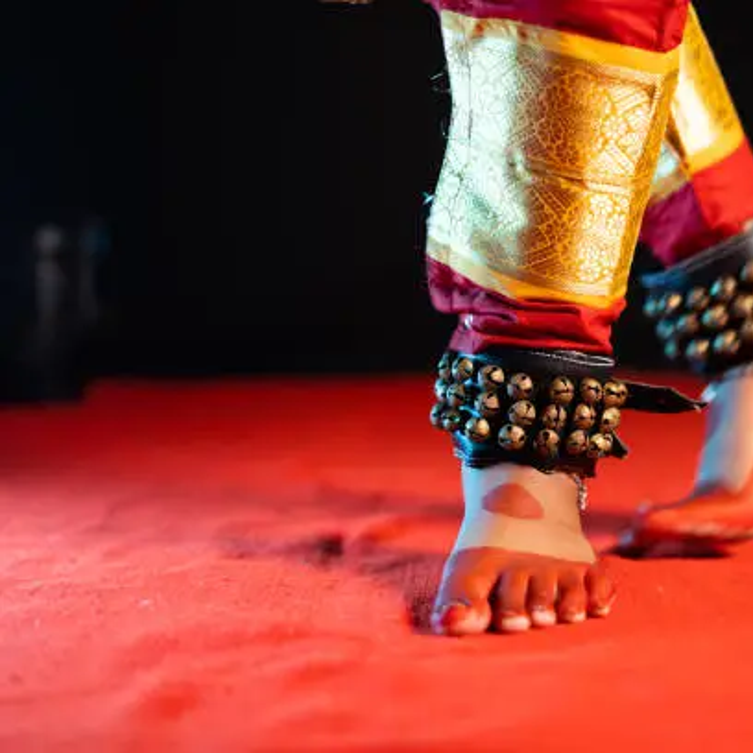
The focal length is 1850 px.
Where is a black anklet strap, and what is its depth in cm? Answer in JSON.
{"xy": [541, 408], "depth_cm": 100.1}
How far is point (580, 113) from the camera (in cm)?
98.3
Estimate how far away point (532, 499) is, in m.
1.010
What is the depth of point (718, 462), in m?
1.156
